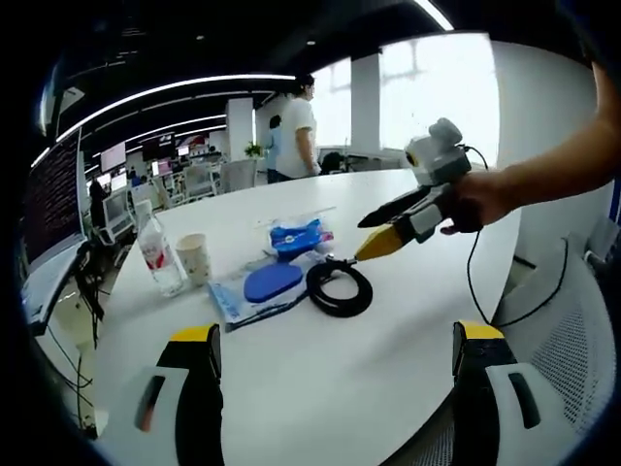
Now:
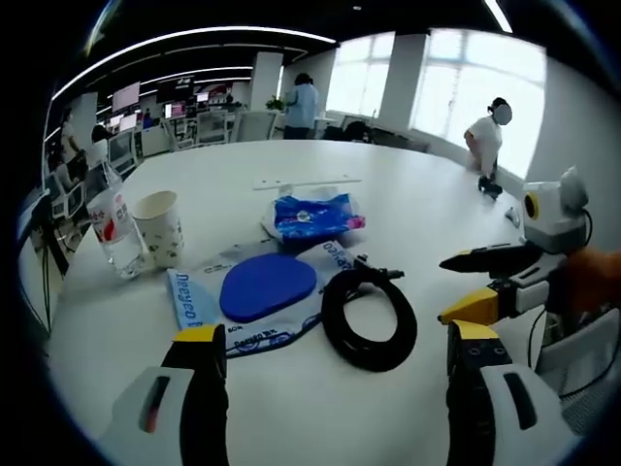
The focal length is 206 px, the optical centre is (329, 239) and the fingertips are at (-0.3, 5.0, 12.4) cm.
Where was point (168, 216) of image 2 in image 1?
[202, 248]
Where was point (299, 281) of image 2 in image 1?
[292, 276]
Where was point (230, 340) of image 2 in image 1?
[253, 311]
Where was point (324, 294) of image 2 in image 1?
[306, 279]
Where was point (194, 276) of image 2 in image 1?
[224, 283]
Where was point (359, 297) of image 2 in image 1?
[332, 280]
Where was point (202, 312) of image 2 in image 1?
[233, 300]
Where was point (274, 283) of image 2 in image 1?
[276, 279]
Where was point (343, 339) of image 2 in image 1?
[322, 299]
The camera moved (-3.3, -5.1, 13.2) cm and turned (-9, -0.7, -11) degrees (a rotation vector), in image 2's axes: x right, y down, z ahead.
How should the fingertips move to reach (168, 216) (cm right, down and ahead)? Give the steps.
Match in image 1: (202, 248)
Lens distortion: too large to triangulate
Depth by eye ~ 17.4 cm
Right of the camera ~ -17.8 cm
Down from the camera ~ -2.4 cm
From the fingertips = (right, down, depth) - fingertips = (-17.8, -2.4, 17.4) - (-0.3, 5.0, 12.4) = (-17.5, -7.4, 5.0) cm
If I closed now, would that point be between the fingertips? no
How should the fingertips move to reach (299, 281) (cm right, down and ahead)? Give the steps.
Match in image 1: (292, 276)
Lens distortion: small
Without the rotation = (292, 276) rotated by (9, 0.7, 11) degrees = (292, 236)
Parallax in y = 236 - 281 = -45 px
Pixels from centre = 236 - 239 = -3 px
Depth = (focal length * move down - pixels from centre * move ahead) / parallax = (206 * (-5.1) - (-3) * 13.2) / (-45) = (-1050.6 - (-39.6)) / (-45) = -1011 / (-45) = 22.5 cm
Right of the camera ~ -3.4 cm
Down from the camera ~ 4.7 cm
From the fingertips = (right, down, depth) - fingertips = (-3.4, 4.7, 22.5) - (-0.3, 5.0, 12.4) = (-3.1, -0.3, 10.1) cm
If I closed now, would that point be between the fingertips? no
